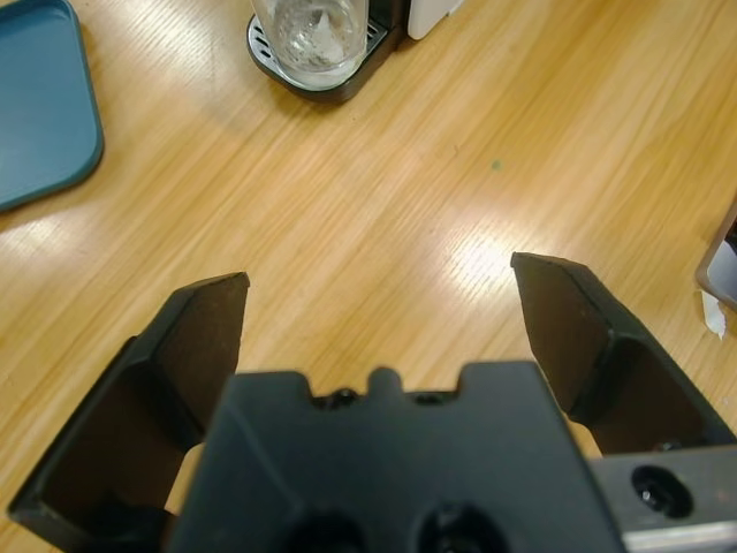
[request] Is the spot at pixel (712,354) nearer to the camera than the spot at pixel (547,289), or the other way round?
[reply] spot at pixel (547,289)
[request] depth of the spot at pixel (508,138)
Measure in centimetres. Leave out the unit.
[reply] 26.0
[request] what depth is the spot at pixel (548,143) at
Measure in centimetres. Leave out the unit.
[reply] 26.1
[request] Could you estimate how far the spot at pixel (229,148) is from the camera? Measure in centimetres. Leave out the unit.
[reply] 25.1
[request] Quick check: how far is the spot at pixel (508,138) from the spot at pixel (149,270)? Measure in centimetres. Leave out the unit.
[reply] 27.9
